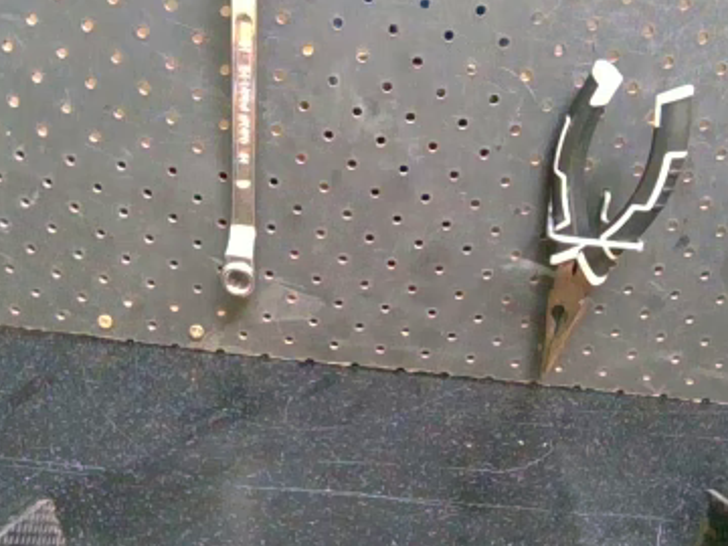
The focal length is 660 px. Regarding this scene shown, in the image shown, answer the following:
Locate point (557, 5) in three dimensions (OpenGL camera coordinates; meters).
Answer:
(0.088, 0.122, -0.302)

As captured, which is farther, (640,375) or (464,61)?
(640,375)

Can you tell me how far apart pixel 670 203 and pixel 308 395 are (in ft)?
0.703

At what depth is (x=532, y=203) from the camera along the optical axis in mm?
340

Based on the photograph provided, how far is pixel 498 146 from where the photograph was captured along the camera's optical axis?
0.329m

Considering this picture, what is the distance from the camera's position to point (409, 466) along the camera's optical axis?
0.315 metres

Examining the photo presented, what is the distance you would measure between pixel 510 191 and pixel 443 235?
0.041 meters

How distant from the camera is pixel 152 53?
1.031 ft

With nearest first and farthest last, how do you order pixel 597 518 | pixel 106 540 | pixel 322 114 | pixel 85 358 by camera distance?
pixel 106 540 → pixel 597 518 → pixel 322 114 → pixel 85 358

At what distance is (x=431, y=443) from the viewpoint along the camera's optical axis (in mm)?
330

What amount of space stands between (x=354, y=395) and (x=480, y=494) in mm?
89

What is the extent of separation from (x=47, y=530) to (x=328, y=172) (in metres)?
0.259

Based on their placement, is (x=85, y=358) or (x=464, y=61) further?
(x=85, y=358)

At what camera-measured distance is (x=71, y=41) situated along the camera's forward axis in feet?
1.026

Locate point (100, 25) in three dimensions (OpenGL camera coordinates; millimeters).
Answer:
(-124, 116, -309)

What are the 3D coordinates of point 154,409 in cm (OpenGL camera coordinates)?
(-10.7, -7.0, -33.2)

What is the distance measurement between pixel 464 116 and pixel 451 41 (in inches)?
1.39

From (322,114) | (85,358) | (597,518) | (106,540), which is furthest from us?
(85,358)

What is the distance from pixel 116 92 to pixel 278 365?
167 mm

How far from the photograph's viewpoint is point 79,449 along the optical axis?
30.3 cm

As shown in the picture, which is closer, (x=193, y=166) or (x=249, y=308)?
(x=193, y=166)

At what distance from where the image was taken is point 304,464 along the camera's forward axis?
0.310 meters

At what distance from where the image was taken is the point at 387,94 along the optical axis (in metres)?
0.320
